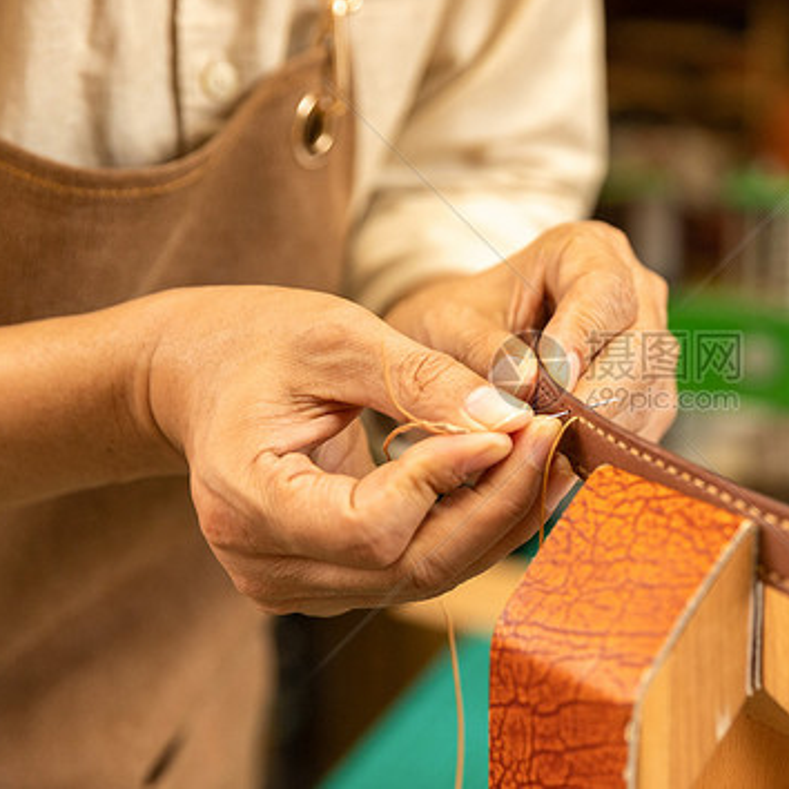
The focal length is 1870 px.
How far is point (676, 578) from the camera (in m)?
0.530
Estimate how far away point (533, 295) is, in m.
0.683
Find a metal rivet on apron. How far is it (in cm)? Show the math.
Pixel: (313, 132)
Edges: (313, 94), (313, 166)
Apparent size = 166 − 94 = 72 px
Physical size ≈ 2.8 cm
Depth = focal length × physical size / apparent size = 1870 × 2.8 / 72 = 72.7 cm
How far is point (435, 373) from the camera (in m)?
0.588
